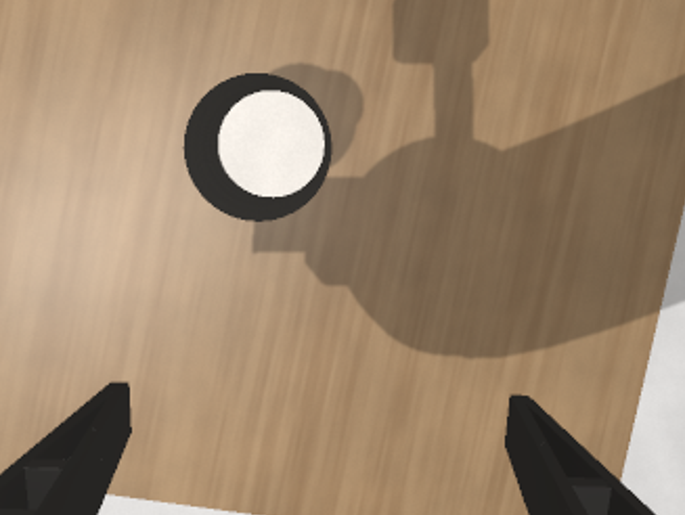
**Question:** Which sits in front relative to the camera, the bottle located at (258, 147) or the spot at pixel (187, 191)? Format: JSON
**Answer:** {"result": "bottle located at (258, 147)"}

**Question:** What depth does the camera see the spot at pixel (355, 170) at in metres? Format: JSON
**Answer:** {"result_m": 0.366}

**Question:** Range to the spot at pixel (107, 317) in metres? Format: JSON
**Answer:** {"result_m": 0.352}

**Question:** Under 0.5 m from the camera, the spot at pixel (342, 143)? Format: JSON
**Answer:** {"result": true}

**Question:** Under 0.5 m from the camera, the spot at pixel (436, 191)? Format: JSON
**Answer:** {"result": true}

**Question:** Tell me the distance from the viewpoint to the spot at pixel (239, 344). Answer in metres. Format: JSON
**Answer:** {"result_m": 0.366}

